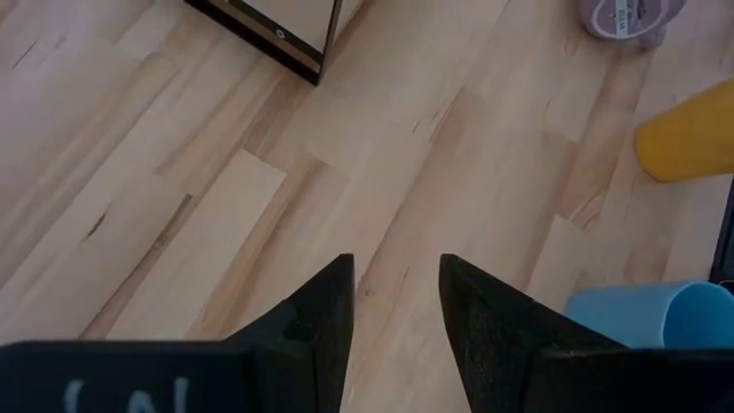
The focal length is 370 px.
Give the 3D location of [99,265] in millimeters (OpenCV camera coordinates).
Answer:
(-186, 38, 252)

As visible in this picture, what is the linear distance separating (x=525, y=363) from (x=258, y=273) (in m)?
0.243

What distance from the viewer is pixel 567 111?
0.380 metres

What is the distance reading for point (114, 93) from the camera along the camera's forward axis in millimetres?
273

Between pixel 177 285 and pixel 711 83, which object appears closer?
pixel 177 285

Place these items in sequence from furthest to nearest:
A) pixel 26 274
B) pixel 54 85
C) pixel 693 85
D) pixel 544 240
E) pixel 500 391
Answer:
pixel 693 85, pixel 544 240, pixel 54 85, pixel 26 274, pixel 500 391

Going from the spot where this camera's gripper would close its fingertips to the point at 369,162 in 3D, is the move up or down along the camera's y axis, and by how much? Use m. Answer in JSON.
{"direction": "up", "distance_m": 0.060}

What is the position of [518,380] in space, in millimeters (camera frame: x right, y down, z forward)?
(26, 30, 64)

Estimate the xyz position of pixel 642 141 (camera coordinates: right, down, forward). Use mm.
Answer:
(288, -72, 387)

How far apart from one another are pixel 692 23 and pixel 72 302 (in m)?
0.700

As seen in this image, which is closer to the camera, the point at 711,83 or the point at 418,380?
the point at 418,380

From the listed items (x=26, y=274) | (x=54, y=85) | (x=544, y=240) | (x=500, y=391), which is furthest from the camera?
(x=544, y=240)

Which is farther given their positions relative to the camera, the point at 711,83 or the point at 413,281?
the point at 711,83

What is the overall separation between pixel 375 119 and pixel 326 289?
0.858 ft

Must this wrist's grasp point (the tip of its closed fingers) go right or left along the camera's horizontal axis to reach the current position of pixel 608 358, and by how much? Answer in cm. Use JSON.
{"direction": "right", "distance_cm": 1.9}

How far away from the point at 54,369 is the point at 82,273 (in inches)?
10.76

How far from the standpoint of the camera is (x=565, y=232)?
0.355 m

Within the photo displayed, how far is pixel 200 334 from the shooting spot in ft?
0.857

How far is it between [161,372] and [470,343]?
67 millimetres

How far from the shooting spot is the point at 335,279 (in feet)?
0.284

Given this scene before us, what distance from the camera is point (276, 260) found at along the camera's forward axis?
283 mm

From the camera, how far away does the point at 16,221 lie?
0.803ft

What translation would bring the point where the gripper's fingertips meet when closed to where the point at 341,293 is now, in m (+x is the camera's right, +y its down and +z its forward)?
(-0.016, -0.001, -0.030)

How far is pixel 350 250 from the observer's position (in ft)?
0.979

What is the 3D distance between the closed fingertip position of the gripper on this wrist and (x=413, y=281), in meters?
0.204

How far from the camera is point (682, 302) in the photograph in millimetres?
283

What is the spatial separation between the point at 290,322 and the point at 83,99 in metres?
0.298
